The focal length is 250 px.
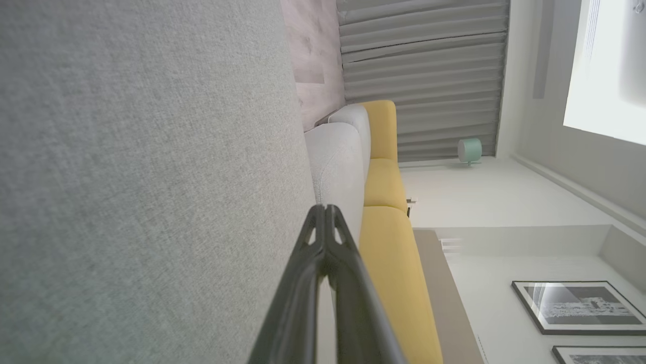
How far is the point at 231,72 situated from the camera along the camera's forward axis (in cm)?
19.7

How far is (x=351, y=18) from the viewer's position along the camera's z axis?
3119 millimetres

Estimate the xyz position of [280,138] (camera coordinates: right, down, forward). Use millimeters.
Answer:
(-49, -62, 286)

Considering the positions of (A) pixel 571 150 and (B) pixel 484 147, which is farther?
(B) pixel 484 147

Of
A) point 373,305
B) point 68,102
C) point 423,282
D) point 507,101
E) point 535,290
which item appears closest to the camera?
point 373,305

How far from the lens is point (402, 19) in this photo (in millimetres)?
3020

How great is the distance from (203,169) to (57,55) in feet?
0.279

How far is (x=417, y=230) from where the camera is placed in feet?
6.502

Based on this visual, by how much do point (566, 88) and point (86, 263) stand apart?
3.607m

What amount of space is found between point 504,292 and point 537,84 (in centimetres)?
264.6

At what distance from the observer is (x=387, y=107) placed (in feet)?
8.884

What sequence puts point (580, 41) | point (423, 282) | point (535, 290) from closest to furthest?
1. point (423, 282)
2. point (535, 290)
3. point (580, 41)

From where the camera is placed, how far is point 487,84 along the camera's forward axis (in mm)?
3106

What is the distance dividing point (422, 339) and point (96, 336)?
0.951m

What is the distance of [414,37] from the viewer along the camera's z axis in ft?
10.075

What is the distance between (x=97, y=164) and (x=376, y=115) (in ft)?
9.318

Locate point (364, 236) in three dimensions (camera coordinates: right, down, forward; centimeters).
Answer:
(23.6, 25.1, 139.3)

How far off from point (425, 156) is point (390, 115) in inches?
46.68

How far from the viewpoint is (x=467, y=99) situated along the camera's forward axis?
10.554 feet

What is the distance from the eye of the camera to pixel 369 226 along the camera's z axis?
4.929ft

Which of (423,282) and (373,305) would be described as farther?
(423,282)

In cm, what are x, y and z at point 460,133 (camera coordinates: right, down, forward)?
(191.3, -81.6, 338.7)
